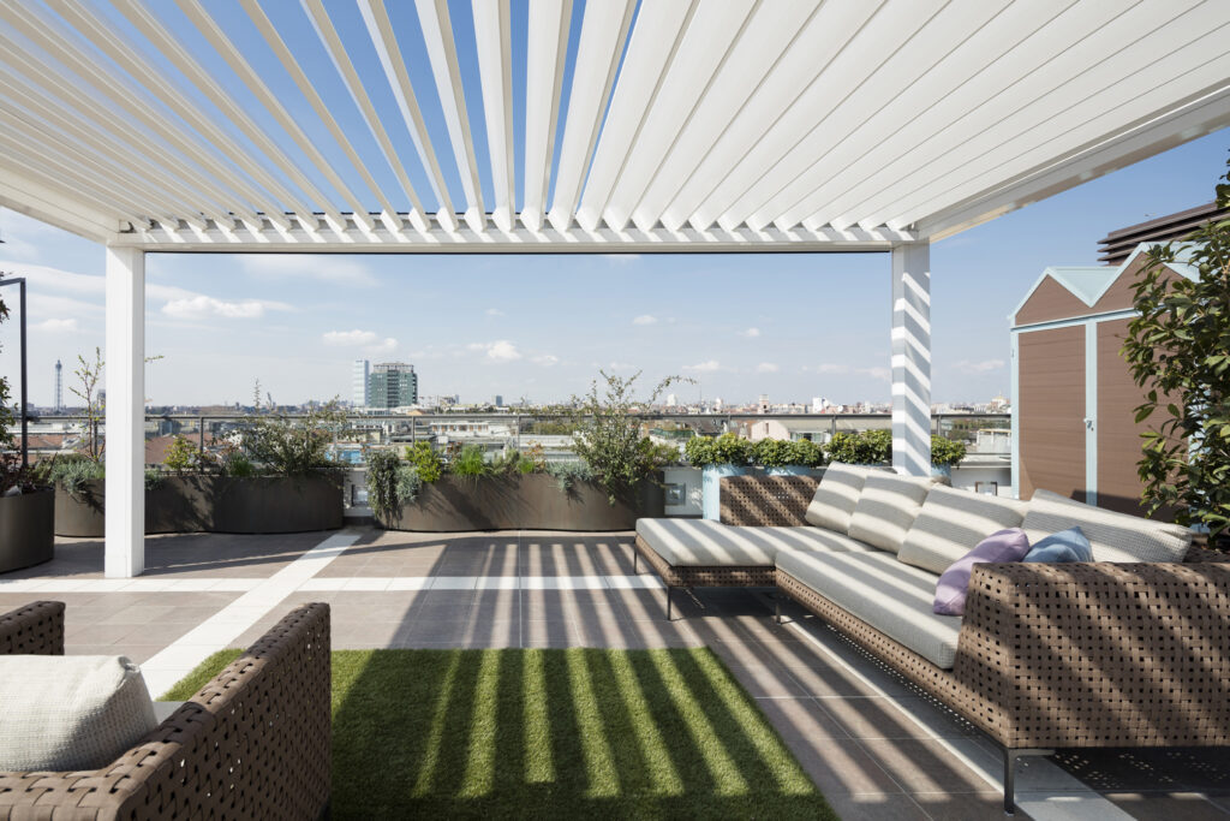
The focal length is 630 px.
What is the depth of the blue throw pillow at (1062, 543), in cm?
226.2
